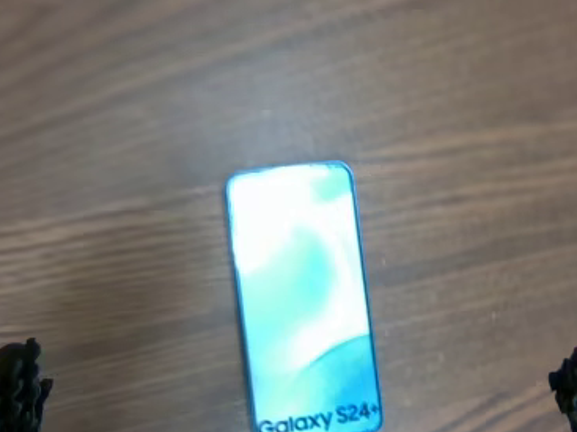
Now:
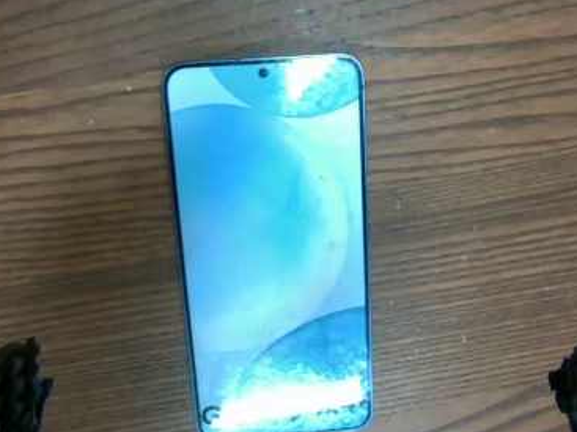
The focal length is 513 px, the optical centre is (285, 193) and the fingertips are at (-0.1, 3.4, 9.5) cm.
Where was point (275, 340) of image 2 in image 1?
[309, 364]
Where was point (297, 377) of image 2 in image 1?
[326, 394]
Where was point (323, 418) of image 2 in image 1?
[347, 426]
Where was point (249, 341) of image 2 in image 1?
[290, 366]
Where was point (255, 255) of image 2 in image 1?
[290, 302]
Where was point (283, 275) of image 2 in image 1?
[311, 315]
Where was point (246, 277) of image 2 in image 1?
[286, 316]
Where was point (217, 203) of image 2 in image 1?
[263, 265]
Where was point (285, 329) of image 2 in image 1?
[315, 355]
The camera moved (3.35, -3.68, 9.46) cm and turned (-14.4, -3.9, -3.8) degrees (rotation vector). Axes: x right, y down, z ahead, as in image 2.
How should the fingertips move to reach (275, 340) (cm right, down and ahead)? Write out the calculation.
Same point in image 1: (309, 364)
Lens distortion: small
Without the rotation = (309, 364) rotated by (14.4, 3.9, 3.8) degrees = (336, 232)
Parallax in y = 232 − 340 = -108 px
Pixels from centre = 232 − 193 = 39 px
Depth = (focal length × move down − pixels from centre × move ahead) ÷ parallax = (513 × (-3.68) − 39 × 9.46) ÷ (-108) = (-1887.84 − 368.94) ÷ (-108) = -2256.78 ÷ (-108) = 20.9 cm
Right of the camera = (x − centre x) × depth ÷ focal length = (275 − 285) × 20.9 ÷ 513 = -0.4 cm
Down from the camera = (y − centre y) × depth ÷ focal length = (340 − 193) × 20.9 ÷ 513 = 6.0 cm
Offset = (right, down, depth) − fingertips = (-0.4, 6.0, 20.9) − (-0.1, 3.4, 9.5) = (-0.3, 2.6, 11.4) cm
Between the fingers? no
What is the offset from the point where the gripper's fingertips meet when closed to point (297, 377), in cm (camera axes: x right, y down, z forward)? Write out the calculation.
Same point in image 1: (326, 394)
Lens distortion: small
Without the rotation = (326, 394) rotated by (14.4, 3.9, 3.8) degrees = (349, 260)
Parallax in y = 260 − 377 = -117 px
Pixels from centre = 260 − 193 = 67 px
Depth = (focal length × move down − pixels from centre × move ahead) ÷ parallax = (513 × (-3.68) − 67 × 9.46) ÷ (-117) = (-1887.84 − 633.82) ÷ (-117) = -2521.66 ÷ (-117) = 21.6 cm
Right of the camera = (x − centre x) × depth ÷ focal length = (297 − 285) × 21.6 ÷ 513 = 0.5 cm
Down from the camera = (y − centre y) × depth ÷ focal length = (377 − 193) × 21.6 ÷ 513 = 7.7 cm
Offset = (right, down, depth) − fingertips = (0.5, 7.7, 21.6) − (-0.1, 3.4, 9.5) = (0.6, 4.3, 12.1) cm
Between the fingers? no
